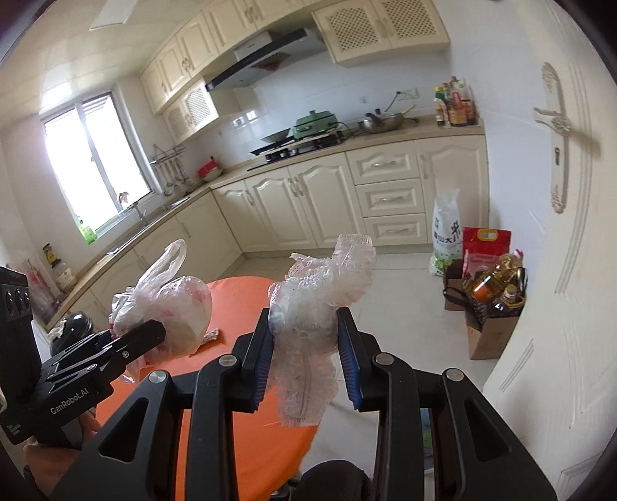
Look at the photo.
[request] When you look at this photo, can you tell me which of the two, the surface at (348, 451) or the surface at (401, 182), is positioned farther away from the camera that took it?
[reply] The surface at (401, 182)
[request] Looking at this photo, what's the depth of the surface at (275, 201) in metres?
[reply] 1.59 meters
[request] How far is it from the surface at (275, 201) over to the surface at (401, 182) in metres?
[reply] 0.83 meters
